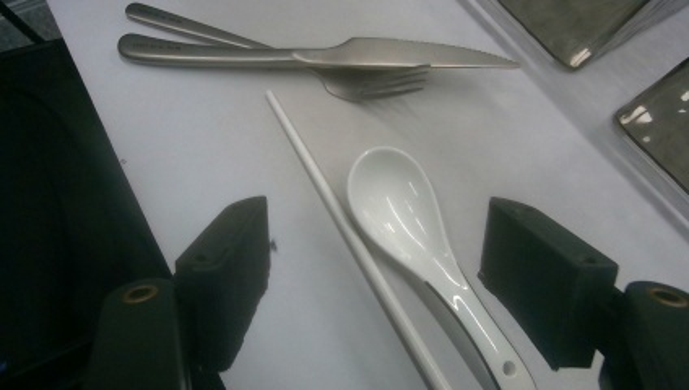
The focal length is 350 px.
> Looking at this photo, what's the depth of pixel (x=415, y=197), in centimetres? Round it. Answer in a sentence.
Looking through the camera, pixel (x=415, y=197) is about 18cm away.
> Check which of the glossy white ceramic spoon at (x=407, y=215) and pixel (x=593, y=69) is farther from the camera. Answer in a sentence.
Depth comparison of the glossy white ceramic spoon at (x=407, y=215) and pixel (x=593, y=69): the farther is pixel (x=593, y=69).
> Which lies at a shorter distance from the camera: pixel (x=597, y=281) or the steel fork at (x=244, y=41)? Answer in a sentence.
Between pixel (x=597, y=281) and the steel fork at (x=244, y=41), the one more in the foreground is pixel (x=597, y=281).
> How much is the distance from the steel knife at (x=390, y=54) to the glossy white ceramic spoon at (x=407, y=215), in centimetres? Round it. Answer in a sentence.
The segment joining the steel knife at (x=390, y=54) and the glossy white ceramic spoon at (x=407, y=215) has a length of 9cm.
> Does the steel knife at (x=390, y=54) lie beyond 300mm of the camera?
no
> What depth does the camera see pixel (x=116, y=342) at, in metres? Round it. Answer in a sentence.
Pixel (x=116, y=342) lies at roughly 0.05m from the camera.
